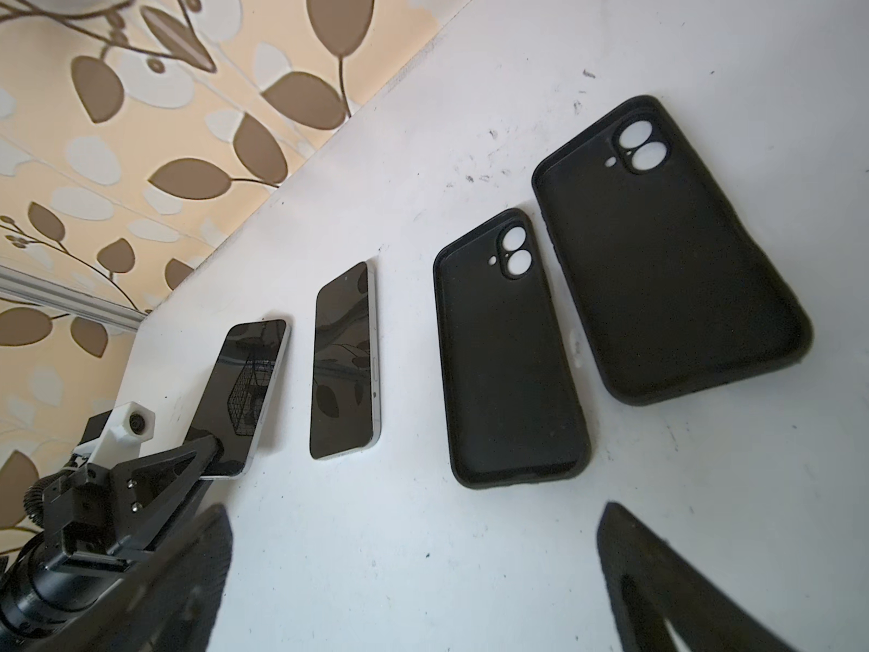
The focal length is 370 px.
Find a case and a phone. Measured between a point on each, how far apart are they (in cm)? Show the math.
Case: at (692, 318), depth: about 15.8 cm
Phone: at (345, 390), depth: about 28.1 cm
Gap in the image plane: about 18.1 cm
Depth gap = 28.1 - 15.8 = 12.3 cm
Straight-line distance = sqrt(gap in the image plane^2 + depth gap^2) = sqrt(18.1^2 + 12.3^2) = 21.9 cm
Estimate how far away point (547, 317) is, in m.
0.202
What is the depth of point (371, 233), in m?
0.344
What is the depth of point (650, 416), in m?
0.161
